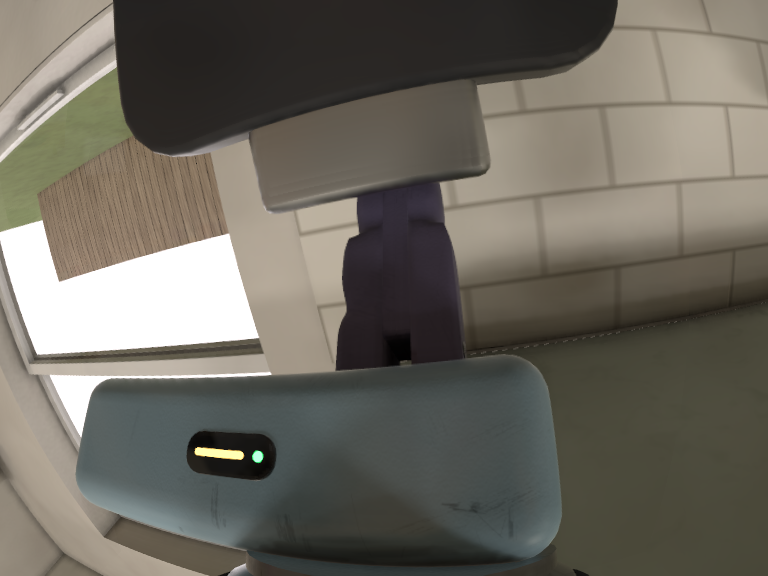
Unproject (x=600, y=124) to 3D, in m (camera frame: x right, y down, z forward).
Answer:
(0.193, -0.145, 0.288)

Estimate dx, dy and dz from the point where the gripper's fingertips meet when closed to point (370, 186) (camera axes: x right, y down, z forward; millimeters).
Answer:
(-7, 12, -38)

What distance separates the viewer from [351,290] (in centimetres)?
8.7

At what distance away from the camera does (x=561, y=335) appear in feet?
1.165

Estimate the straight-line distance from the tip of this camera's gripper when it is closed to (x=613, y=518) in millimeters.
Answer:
196

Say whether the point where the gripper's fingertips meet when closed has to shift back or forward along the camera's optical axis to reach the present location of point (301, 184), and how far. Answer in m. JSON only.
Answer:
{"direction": "back", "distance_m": 0.036}

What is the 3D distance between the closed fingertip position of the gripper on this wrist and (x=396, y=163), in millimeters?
42

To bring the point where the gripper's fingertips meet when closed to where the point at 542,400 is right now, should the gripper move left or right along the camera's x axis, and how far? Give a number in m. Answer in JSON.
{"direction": "right", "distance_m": 0.020}

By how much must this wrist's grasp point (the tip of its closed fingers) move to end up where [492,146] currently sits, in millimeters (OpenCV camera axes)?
(90, -90, 199)

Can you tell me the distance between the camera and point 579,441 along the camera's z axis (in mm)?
217

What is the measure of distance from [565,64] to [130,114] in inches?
3.92

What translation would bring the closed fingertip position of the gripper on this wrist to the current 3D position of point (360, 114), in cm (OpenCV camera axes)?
(-0.9, -0.2, -4.3)

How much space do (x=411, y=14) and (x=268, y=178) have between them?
0.147 ft

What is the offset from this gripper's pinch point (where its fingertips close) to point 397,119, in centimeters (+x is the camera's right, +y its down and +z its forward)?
(-0.1, 0.0, -4.4)

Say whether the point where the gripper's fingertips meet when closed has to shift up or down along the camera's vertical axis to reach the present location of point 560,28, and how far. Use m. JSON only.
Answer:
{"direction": "up", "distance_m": 0.017}

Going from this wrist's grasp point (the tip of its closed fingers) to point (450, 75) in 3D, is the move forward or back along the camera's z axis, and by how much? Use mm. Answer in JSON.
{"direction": "back", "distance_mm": 50}

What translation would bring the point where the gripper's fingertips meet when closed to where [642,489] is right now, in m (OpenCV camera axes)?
(0.140, 0.145, 0.049)

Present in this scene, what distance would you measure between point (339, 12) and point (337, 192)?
3.8 centimetres

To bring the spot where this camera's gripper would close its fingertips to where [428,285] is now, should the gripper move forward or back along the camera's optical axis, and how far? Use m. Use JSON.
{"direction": "back", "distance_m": 0.033}

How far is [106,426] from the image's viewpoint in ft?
0.223
